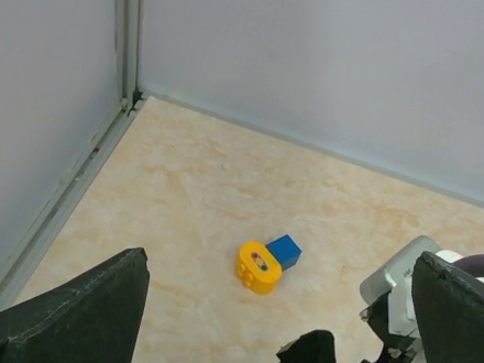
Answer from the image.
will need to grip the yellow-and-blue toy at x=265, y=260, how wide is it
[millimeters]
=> Close to 58 mm.
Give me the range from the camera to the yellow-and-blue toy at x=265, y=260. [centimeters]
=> 59.6 cm.
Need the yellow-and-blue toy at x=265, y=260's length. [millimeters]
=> It measures roughly 85 mm.
